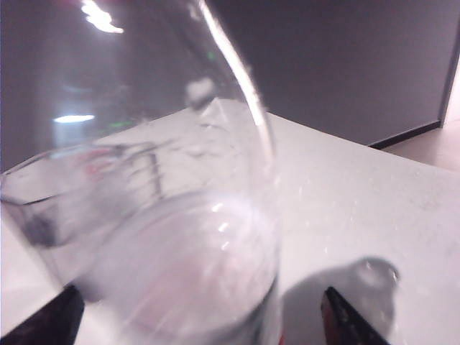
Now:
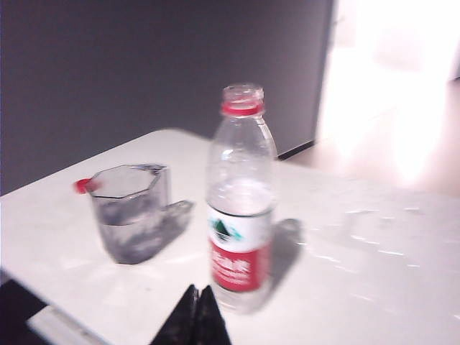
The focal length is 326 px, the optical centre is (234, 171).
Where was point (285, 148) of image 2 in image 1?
[397, 130]
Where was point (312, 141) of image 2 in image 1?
[439, 122]
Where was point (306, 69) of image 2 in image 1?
[439, 29]
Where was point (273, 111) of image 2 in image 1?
[388, 83]
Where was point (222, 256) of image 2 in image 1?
out of view
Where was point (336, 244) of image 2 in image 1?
out of view
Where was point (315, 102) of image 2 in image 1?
[447, 72]
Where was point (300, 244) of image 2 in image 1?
[389, 324]
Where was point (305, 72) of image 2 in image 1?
[437, 34]
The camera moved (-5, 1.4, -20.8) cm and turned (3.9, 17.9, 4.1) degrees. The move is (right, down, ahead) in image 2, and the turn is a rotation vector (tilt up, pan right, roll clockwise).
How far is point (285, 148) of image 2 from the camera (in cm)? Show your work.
Match in image 1: (397, 130)
Lens distortion: small
Without the rotation = (397, 130) rotated by (-3.9, -17.9, -4.1) degrees = (281, 148)
Disparity in x = 281 − 285 = -4 px, too small to triangulate
Depth ≈ 259.8 cm
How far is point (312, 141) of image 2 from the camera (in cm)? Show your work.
Match in image 1: (439, 122)
Lens distortion: small
Without the rotation = (439, 122) rotated by (-3.9, -17.9, -4.1) degrees = (313, 140)
Disparity in x = 313 − 312 = 1 px, too small to triangulate
Depth ≈ 286.7 cm
